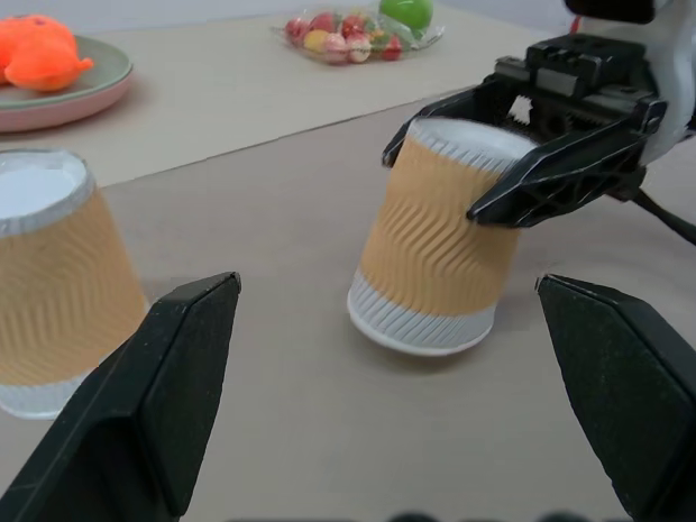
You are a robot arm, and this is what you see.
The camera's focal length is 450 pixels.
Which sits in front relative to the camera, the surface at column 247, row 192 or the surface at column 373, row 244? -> the surface at column 373, row 244
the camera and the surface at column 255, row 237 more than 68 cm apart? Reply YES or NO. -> NO
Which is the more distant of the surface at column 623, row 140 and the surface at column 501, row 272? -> the surface at column 501, row 272
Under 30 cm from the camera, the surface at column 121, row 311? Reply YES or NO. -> YES
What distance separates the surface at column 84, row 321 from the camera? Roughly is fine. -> about 18 cm
